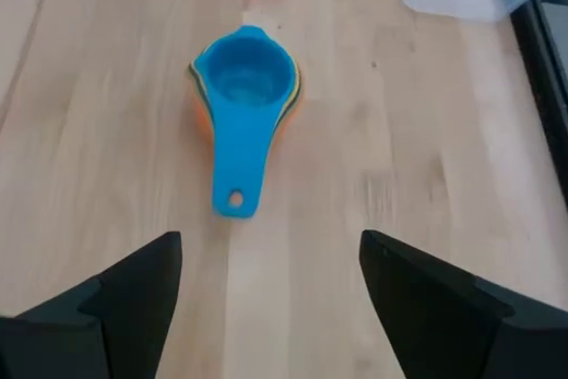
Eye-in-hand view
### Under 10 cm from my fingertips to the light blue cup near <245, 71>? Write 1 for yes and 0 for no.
0

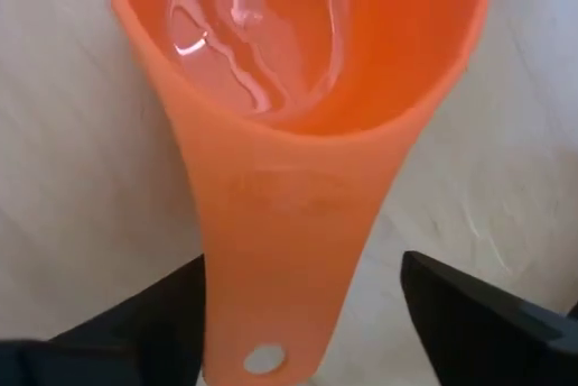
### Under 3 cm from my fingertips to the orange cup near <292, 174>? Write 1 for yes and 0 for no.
0

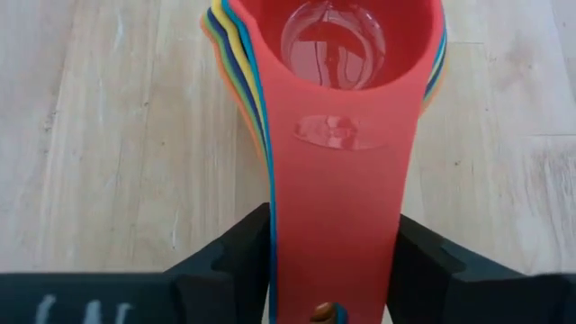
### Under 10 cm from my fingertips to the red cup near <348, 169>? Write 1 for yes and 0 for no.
1

